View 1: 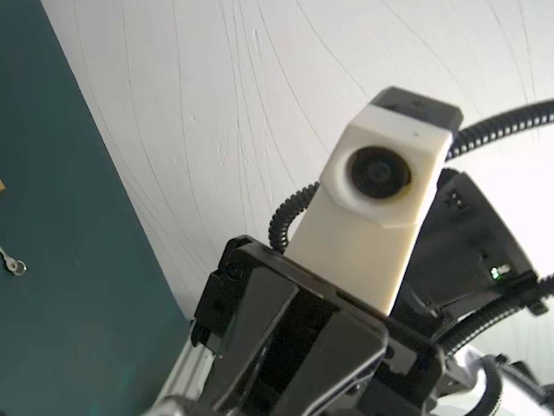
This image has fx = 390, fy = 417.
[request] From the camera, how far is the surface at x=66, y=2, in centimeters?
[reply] 65.7
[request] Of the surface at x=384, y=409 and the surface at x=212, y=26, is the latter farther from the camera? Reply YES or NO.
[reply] YES.
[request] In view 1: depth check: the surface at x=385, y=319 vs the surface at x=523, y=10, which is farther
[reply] surface at x=523, y=10
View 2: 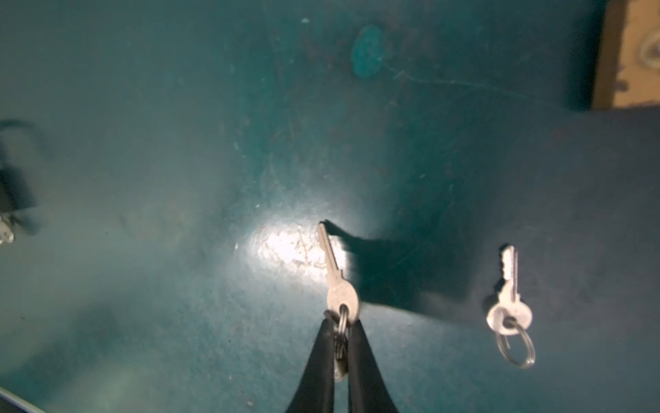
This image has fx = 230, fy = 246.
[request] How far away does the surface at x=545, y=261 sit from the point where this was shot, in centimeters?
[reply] 8.4
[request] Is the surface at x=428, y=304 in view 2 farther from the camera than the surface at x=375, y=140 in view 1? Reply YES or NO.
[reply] NO.
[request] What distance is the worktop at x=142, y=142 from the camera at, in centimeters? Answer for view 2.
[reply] 12.1
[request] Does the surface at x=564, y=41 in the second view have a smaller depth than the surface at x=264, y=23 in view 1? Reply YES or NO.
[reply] YES.
